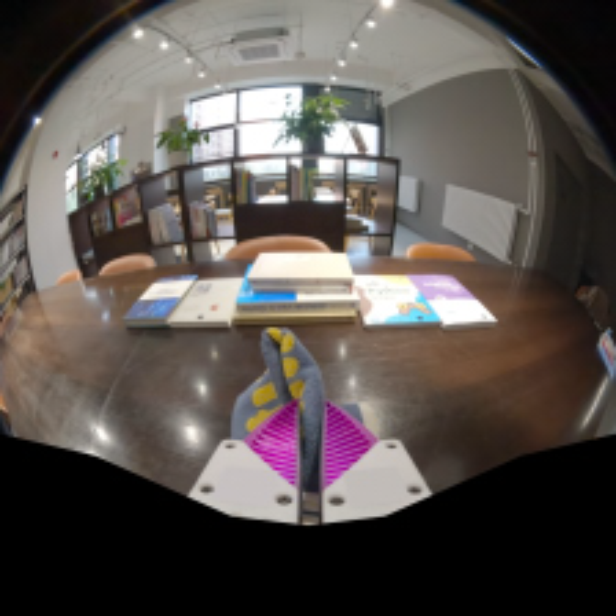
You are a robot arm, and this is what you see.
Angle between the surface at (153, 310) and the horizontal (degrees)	1
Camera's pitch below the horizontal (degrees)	33
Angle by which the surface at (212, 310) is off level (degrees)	0
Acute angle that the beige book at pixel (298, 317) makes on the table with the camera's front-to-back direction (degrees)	87
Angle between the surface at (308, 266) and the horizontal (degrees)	2
